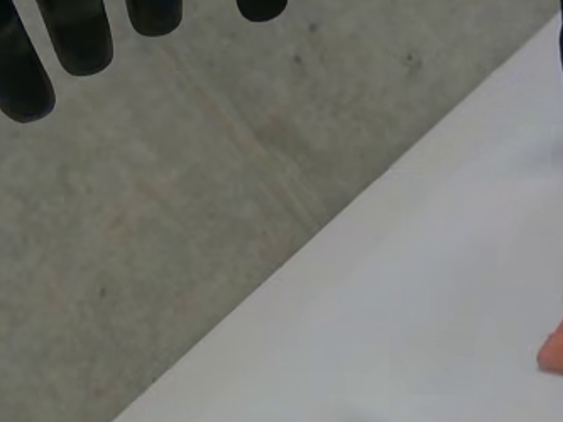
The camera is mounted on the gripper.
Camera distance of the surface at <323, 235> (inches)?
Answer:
about 26.8 in
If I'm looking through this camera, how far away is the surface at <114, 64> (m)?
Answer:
about 0.646 m
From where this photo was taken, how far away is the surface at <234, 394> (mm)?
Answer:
about 489 mm
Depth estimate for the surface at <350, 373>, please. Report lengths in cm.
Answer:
about 40.5 cm
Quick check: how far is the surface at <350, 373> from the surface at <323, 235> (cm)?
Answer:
about 28.7 cm
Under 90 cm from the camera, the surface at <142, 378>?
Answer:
yes
